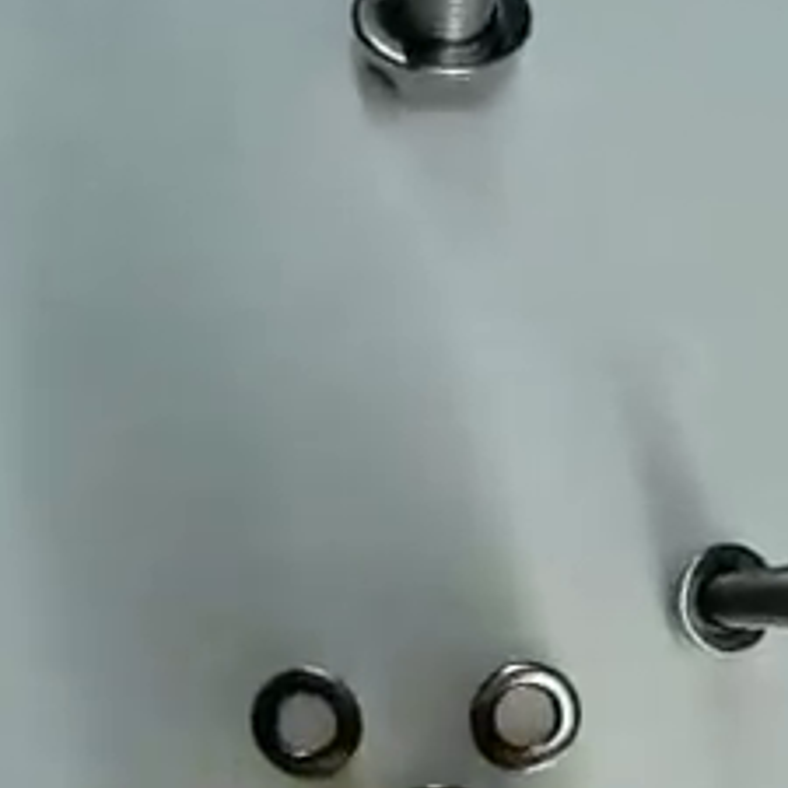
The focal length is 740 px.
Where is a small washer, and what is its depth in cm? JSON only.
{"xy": [299, 681], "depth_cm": 12.5}
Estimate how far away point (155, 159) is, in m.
0.140
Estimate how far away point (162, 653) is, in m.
0.127
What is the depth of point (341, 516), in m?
0.130
